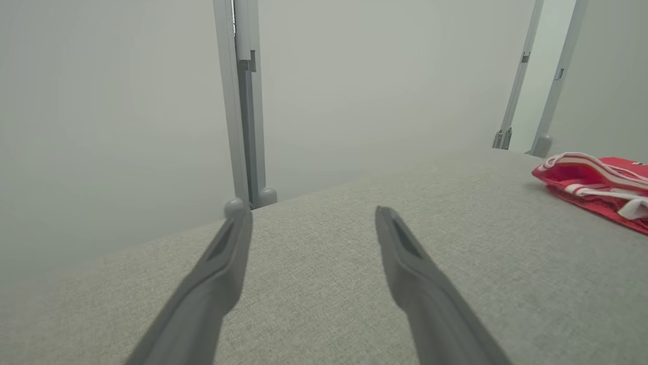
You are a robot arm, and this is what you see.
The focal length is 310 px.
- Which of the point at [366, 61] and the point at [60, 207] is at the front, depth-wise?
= point at [60, 207]
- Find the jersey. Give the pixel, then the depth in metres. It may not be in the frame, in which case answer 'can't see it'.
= [641, 197], 0.275 m
